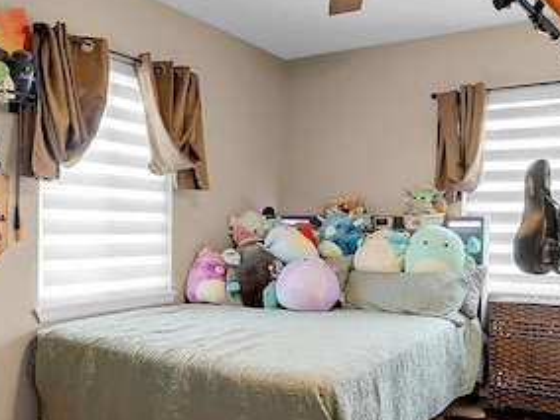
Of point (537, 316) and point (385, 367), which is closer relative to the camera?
point (385, 367)

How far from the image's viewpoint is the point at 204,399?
7.12 ft

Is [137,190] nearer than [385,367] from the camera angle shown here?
No

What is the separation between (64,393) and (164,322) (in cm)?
60

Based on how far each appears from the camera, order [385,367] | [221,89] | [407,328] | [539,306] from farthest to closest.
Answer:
[221,89]
[539,306]
[407,328]
[385,367]

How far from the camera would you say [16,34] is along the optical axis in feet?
9.50

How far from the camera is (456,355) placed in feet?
10.4

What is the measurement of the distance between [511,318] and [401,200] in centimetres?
121

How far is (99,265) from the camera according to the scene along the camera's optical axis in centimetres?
332

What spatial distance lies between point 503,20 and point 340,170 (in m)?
1.57

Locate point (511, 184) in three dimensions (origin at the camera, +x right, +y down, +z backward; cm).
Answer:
(160, -17, -393)

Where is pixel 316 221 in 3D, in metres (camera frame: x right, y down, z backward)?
(0.28, 0.10, -4.36)

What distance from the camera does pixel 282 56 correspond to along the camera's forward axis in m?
4.85

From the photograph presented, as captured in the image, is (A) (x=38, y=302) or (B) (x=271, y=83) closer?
(A) (x=38, y=302)

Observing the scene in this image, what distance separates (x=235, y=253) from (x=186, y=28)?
1.55 meters

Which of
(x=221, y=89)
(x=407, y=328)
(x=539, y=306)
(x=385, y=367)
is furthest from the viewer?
(x=221, y=89)

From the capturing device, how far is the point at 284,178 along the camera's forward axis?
4913 mm

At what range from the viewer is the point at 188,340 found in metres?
2.58

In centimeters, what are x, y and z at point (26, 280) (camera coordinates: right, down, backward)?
(-129, 37, -291)

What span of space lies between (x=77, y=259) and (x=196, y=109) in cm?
127

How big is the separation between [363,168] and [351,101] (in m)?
0.55

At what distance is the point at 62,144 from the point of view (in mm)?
2931

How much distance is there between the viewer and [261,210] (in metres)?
4.63
